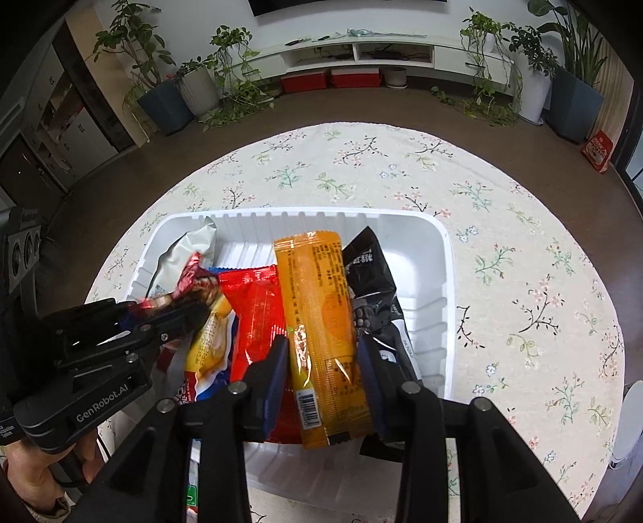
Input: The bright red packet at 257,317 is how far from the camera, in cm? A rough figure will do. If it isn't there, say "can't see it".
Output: 13
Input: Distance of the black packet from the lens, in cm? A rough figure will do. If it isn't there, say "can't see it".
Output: 14
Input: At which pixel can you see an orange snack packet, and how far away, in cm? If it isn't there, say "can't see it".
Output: 321,322, 12 centimetres
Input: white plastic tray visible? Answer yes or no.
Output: Yes.
